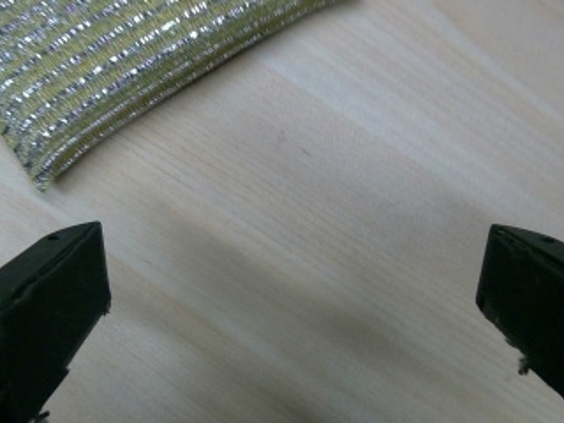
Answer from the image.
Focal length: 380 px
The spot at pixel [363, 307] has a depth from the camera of 5.2 inches.
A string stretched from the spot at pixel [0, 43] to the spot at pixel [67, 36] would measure 0.9 inches.
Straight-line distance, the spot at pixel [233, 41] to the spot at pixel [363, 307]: 4.0 inches.
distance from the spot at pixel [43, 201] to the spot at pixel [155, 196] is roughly 1.5 inches
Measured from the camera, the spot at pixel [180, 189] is 5.0 inches away.
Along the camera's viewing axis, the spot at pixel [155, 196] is 5.0 inches out.
